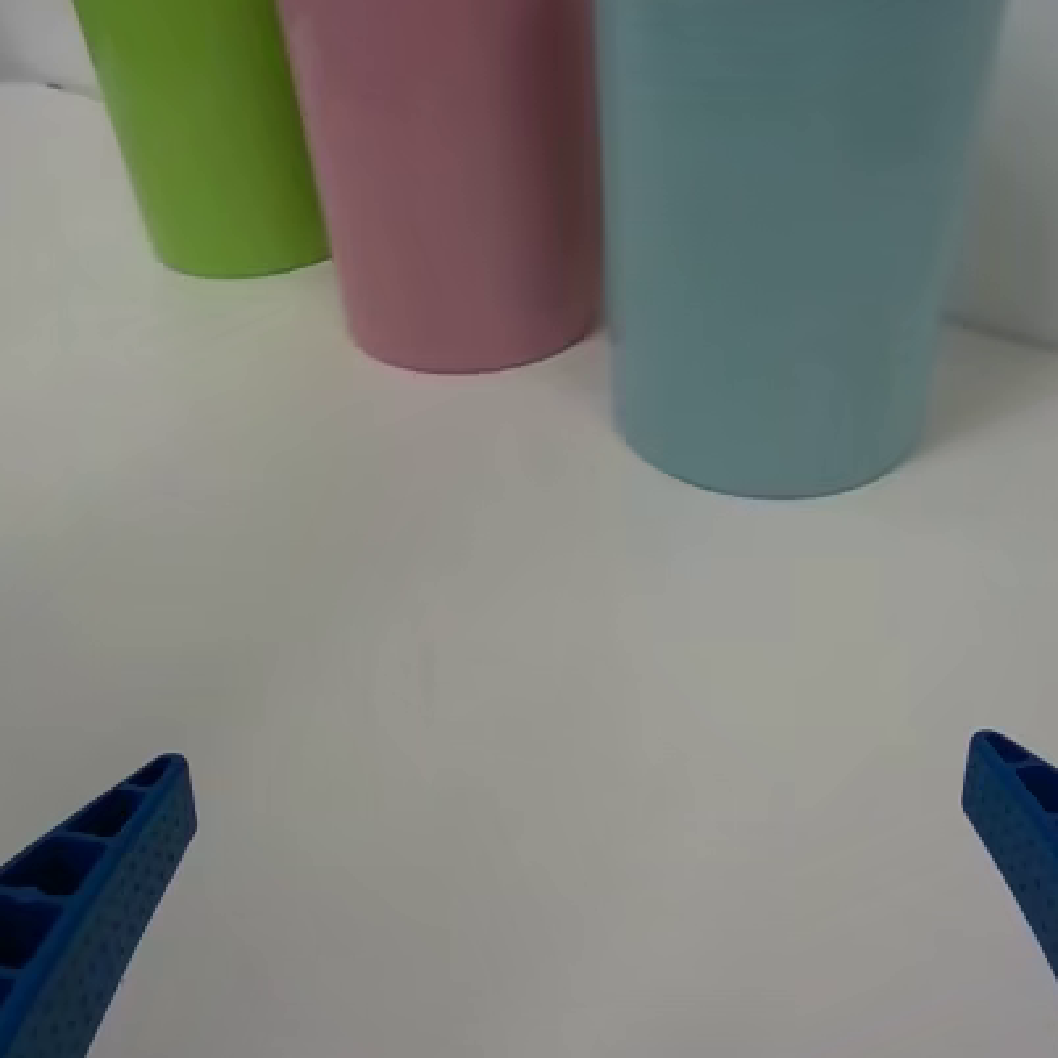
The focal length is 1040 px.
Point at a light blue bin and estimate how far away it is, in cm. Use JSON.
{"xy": [798, 182], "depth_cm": 37.0}
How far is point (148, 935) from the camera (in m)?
0.301
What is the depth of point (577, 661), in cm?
38.3
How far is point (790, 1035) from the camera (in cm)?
27.3
